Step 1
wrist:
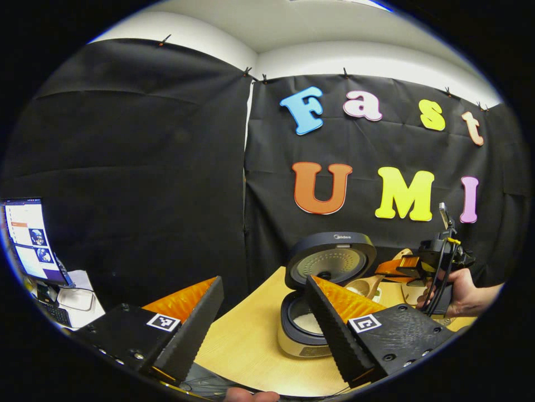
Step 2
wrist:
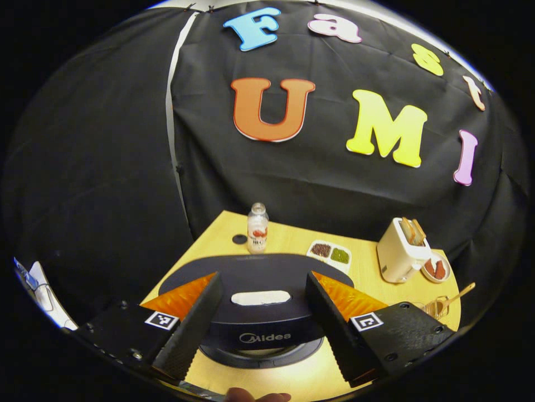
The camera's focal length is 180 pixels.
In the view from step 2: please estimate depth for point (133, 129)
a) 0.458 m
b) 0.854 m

a)

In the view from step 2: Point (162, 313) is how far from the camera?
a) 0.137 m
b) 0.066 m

b)

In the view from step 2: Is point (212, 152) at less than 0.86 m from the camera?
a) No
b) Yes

b)

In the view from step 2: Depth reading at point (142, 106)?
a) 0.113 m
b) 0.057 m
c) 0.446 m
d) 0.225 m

c)

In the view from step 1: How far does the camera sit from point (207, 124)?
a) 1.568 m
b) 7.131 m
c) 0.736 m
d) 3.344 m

c)

